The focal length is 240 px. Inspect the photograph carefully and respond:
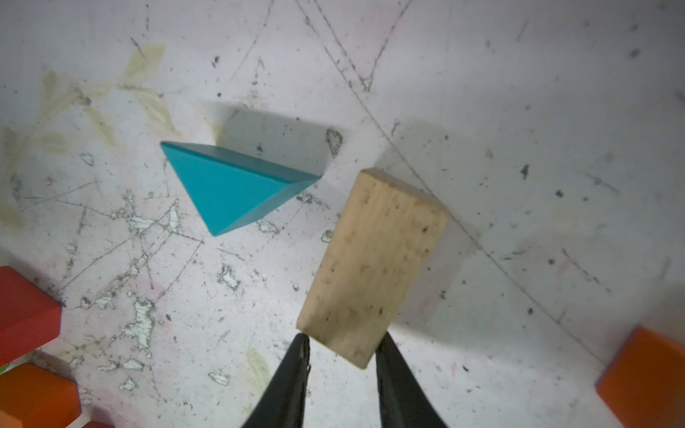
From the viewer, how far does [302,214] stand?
4.44 inches

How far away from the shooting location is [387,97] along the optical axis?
0.312 ft

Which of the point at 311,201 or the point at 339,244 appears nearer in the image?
the point at 339,244

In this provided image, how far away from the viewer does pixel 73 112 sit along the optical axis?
0.14m

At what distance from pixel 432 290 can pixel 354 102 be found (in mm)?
81

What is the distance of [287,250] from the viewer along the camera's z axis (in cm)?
11.8

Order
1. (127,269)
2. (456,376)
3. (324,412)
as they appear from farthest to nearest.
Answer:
(127,269) → (324,412) → (456,376)

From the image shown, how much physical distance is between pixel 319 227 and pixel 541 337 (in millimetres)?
100

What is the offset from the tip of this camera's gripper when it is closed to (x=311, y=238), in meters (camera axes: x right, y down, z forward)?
(-0.014, -0.039, 0.019)

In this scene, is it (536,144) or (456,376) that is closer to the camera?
(536,144)

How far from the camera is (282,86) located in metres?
0.10

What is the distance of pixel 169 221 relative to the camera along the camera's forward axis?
0.13m

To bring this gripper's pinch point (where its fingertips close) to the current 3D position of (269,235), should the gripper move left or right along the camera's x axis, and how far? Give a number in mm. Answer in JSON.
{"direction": "left", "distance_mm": 35}

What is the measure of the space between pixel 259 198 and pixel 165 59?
0.09m

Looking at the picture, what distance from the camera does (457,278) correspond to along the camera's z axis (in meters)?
0.10

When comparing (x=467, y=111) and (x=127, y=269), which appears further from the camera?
(x=127, y=269)

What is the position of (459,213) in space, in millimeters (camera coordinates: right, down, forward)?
(48, 1, 95)

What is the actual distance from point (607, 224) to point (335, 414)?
14.3 centimetres

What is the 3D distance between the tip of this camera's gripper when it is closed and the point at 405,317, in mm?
33

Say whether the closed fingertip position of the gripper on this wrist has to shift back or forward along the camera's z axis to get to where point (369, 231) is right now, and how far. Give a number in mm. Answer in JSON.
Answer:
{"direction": "back", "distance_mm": 19}

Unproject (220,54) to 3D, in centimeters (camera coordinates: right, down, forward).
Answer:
(-5.4, -6.7, 11.0)

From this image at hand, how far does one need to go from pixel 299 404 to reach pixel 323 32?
12.8 cm

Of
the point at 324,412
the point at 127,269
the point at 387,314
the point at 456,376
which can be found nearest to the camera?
the point at 387,314

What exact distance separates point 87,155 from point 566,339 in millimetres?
254

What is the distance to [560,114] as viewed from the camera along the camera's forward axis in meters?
0.08

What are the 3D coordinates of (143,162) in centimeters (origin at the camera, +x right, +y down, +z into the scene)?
(-10.8, -2.4, 13.2)

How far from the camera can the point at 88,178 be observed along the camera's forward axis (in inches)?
5.71
